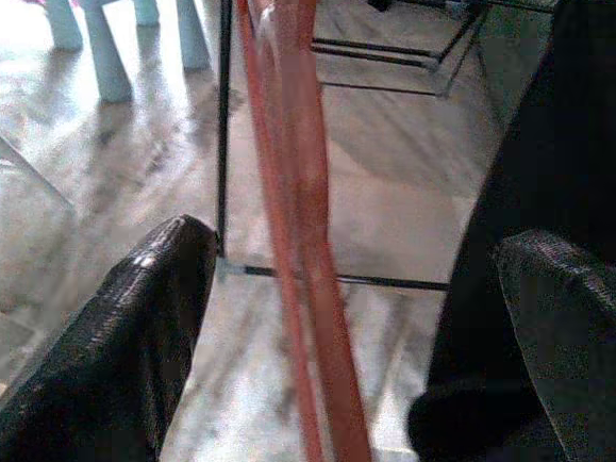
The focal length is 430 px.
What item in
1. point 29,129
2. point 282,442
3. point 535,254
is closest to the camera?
point 535,254

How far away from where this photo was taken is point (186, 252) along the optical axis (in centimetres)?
8.3

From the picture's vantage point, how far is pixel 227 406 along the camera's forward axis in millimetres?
760

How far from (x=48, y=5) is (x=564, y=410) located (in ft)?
4.56

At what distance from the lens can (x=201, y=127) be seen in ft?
3.62

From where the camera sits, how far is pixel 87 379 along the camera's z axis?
0.184 feet

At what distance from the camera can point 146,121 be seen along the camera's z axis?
1.09m

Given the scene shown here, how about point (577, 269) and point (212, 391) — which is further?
point (212, 391)

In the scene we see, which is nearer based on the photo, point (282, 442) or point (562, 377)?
point (562, 377)

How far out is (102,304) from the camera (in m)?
0.06

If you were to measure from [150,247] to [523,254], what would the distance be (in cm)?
7.3

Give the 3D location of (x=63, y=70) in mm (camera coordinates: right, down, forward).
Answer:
(-646, -423, 1144)

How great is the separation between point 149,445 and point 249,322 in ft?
2.59

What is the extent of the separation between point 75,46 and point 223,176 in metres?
0.80

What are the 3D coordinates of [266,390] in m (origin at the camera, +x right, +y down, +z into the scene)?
(-0.074, 0.283, 0.781)

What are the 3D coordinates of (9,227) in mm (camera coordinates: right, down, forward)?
(-608, -8, 892)

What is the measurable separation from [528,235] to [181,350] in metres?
0.07

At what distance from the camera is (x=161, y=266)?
0.07m

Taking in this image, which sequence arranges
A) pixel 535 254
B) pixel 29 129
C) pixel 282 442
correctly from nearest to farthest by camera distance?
pixel 535 254
pixel 282 442
pixel 29 129

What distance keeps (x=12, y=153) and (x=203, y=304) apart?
0.79 m

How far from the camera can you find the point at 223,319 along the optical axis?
0.84m

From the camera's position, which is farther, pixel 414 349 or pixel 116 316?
pixel 414 349

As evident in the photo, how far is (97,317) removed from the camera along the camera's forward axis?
2.45 inches
